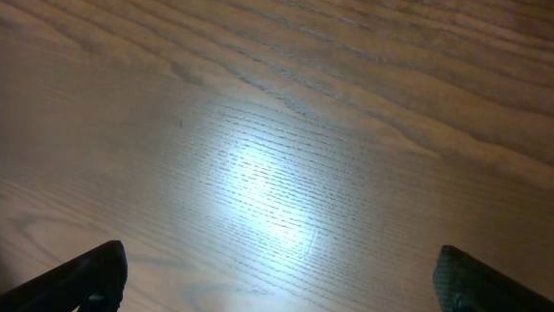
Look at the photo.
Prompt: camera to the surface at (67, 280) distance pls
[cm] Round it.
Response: 7 centimeters

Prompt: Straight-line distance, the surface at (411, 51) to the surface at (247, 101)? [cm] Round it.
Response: 12 centimeters

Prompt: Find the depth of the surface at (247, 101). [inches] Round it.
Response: 9 inches

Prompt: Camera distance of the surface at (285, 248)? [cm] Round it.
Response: 28 centimeters

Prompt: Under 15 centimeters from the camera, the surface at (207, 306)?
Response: no

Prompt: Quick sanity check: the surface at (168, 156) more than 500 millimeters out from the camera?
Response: no

